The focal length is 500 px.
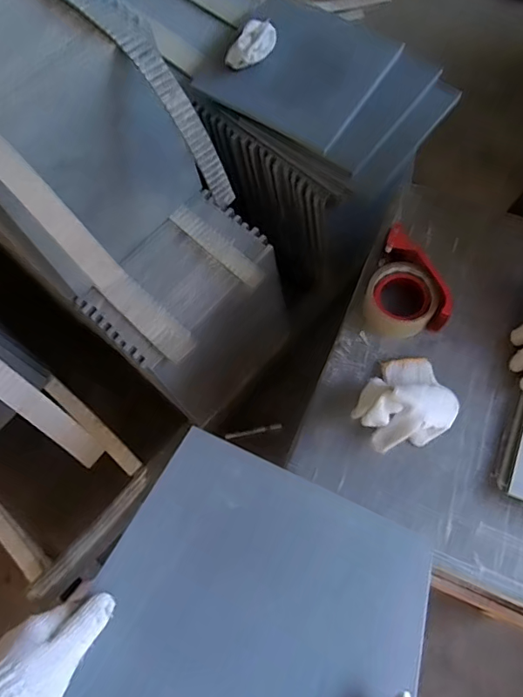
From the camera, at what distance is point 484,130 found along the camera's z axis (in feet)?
4.734

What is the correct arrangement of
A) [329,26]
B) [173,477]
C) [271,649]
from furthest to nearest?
1. [329,26]
2. [173,477]
3. [271,649]

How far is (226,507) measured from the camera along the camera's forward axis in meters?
0.535

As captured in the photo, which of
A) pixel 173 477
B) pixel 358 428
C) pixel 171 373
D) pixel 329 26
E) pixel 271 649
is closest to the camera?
pixel 271 649

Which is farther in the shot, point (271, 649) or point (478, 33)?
point (478, 33)

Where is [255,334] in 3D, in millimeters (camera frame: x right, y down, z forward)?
(-12, -28, 1015)

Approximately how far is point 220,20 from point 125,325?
2.424 ft

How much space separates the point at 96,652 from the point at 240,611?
0.131 metres

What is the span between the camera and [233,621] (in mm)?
464

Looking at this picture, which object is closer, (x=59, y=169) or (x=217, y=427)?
(x=59, y=169)

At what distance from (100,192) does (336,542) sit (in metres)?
0.591

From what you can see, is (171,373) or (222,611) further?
(171,373)

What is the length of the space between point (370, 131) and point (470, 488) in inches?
25.61

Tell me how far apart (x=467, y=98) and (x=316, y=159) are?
86.9cm

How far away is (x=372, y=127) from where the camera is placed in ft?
2.993

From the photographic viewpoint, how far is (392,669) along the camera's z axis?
44.9cm

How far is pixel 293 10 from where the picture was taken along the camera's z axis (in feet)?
3.404

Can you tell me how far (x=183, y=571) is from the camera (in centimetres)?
47.8

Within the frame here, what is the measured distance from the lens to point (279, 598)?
48.8 cm

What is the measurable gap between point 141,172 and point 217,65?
33.8 centimetres

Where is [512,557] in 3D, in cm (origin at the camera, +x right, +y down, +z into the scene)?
(28.8, 24.0, 57.1)

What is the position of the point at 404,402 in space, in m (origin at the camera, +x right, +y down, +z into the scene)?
(0.166, 0.063, 0.574)

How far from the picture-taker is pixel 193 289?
85.9cm
